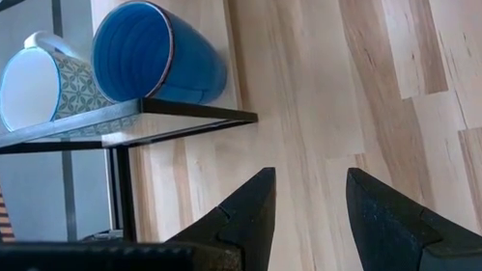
To centre the handle at [45, 40] in the photo, should the camera be panned right or left? -> Left
Which side of the plain blue mug at [156, 62] is the midpoint between the handle at [45, 40] and the plain blue mug at [156, 62], left or right? -> Left
Suppose the plain blue mug at [156, 62] is moved to where the mid-table mug at [49, 92] now sits. Which way does it go in the image, right or left? -> Left
